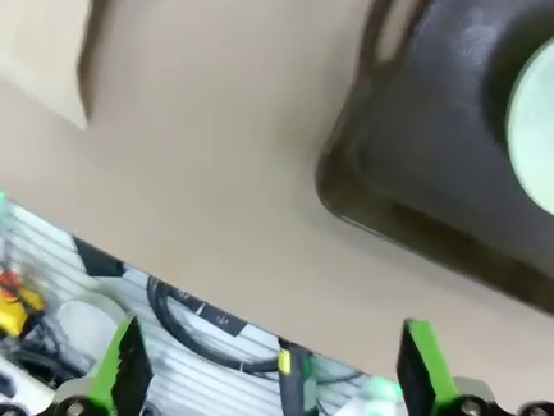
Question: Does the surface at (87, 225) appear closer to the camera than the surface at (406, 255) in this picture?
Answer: no

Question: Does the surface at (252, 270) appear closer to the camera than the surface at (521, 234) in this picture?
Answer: no

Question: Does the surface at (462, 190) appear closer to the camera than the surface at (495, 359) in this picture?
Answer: yes

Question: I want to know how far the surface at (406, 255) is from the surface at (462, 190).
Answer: 6.8 centimetres

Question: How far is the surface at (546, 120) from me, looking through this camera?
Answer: 21.3 centimetres

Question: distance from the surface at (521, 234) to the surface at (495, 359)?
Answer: 13.7 centimetres

